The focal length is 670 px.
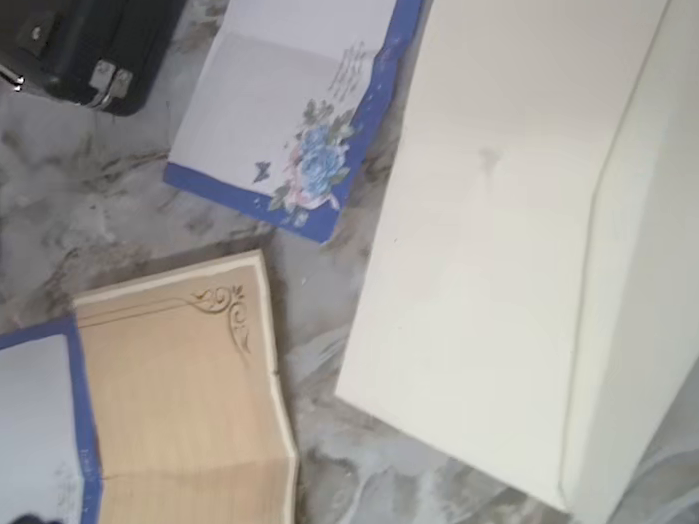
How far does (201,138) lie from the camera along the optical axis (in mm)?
355

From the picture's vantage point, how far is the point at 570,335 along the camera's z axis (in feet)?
0.86

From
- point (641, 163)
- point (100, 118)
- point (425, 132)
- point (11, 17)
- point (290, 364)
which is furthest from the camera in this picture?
point (100, 118)

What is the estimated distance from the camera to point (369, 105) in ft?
1.01

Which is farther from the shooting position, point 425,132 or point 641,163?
point 425,132

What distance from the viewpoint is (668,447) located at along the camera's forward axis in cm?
24.5

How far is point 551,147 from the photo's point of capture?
0.879ft

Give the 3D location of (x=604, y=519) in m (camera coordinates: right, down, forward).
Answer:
(0.094, 0.085, 0.255)

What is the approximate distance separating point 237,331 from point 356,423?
7.6 cm

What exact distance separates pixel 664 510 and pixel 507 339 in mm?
77

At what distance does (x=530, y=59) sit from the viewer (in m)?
0.27

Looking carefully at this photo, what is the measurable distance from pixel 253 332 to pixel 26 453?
18.2 cm

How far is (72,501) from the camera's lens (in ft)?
1.33

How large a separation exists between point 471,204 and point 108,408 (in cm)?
23.3

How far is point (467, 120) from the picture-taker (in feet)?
0.94

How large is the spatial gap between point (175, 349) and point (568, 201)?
21.4 centimetres

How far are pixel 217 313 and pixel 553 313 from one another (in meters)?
0.17

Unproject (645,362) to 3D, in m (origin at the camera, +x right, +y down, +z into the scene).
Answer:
(0.109, 0.033, 0.249)

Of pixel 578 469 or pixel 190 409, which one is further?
pixel 190 409

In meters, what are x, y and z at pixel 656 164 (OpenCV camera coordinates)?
(0.117, -0.035, 0.247)

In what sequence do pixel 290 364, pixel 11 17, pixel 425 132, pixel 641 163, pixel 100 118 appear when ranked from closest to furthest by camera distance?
pixel 641 163
pixel 425 132
pixel 290 364
pixel 11 17
pixel 100 118

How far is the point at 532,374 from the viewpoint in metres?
0.27

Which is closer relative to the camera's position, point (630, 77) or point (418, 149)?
point (630, 77)
